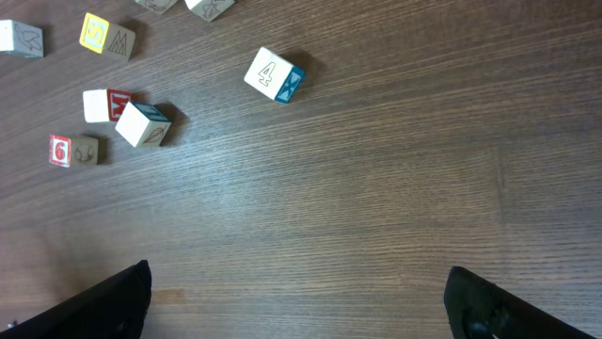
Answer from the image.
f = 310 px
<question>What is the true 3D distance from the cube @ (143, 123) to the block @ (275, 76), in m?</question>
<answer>0.130</answer>
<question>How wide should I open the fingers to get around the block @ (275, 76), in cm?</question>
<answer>4.0</answer>
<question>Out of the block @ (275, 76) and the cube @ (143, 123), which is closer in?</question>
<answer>block</answer>
